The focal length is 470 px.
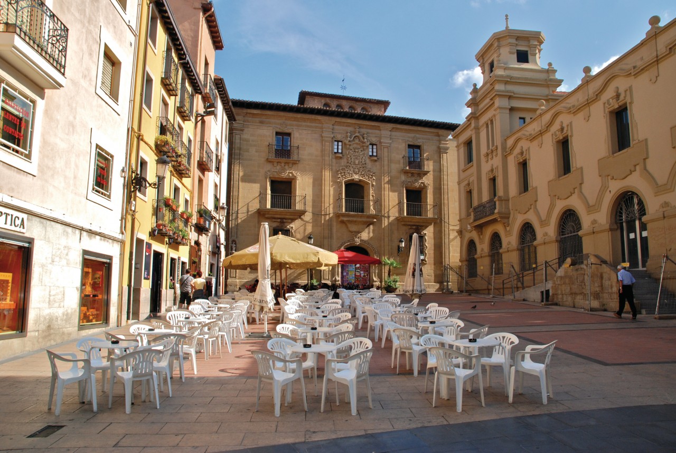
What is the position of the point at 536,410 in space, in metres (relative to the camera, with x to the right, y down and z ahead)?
(2.20, 2.03, 5.21)

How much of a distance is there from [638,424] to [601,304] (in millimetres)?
12002

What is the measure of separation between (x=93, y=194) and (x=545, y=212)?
18766mm

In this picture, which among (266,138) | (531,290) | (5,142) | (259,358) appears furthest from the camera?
(266,138)

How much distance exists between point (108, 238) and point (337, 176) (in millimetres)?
19691

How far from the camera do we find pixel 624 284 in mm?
12938

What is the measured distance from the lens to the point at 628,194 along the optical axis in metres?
17.2

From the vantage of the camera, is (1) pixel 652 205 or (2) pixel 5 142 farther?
(1) pixel 652 205

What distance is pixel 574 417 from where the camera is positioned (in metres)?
4.91

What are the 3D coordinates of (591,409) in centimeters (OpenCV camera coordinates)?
(279, 201, 518)

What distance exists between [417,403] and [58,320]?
7.87 meters

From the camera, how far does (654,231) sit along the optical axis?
51.0 feet

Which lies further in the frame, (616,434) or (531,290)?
(531,290)

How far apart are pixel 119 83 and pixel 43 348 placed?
7408 millimetres

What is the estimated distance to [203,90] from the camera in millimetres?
21172

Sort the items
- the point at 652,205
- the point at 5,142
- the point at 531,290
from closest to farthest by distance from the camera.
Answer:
the point at 5,142, the point at 652,205, the point at 531,290

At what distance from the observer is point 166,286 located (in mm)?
17047

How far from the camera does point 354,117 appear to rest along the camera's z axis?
3120 cm

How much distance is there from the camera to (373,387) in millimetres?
6332

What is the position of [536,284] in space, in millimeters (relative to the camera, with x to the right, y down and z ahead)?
(8776, 2564, 20797)

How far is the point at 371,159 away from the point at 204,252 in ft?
43.4

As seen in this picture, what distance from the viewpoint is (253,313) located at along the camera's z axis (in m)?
14.8

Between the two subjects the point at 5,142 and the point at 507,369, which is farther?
the point at 5,142
